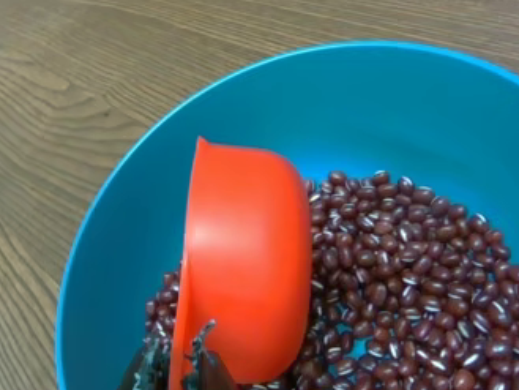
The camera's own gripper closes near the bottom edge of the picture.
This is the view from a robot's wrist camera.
Which way is the scoop from the hand, and how far along each of the hand's axes in centimetres? Return JSON. Count right and up and forward as positive.
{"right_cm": 1.2, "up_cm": 1.1, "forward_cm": 2.5}
how far from the bowl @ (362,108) are the gripper tips right now
(in centimetres) Return JSON.
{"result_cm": 13.7}
